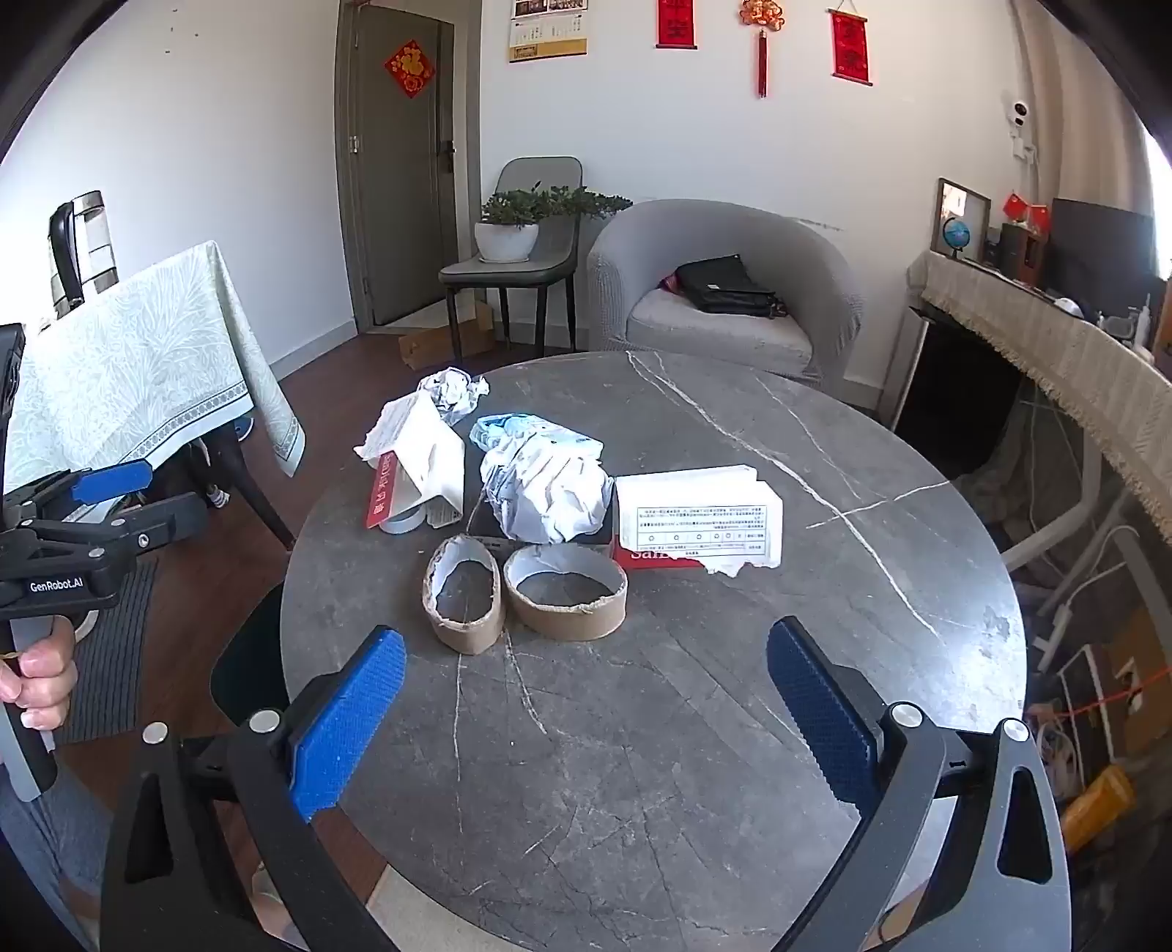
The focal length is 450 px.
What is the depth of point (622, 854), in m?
0.119
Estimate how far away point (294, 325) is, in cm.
176.1
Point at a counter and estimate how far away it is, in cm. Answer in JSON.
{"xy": [732, 732], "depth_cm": 15.5}
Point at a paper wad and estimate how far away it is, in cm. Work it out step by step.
Position in the image: (546, 491)
Edges: (482, 486), (602, 467)
Span in pixels = sqrt((602 - 482)^2 + (486 - 467)^2) = 121 px
True span: about 5.7 cm
Distance = focal length * true span / span in pixels = 450 * 5.7 / 121 = 21.2 cm
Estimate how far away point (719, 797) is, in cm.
13.4
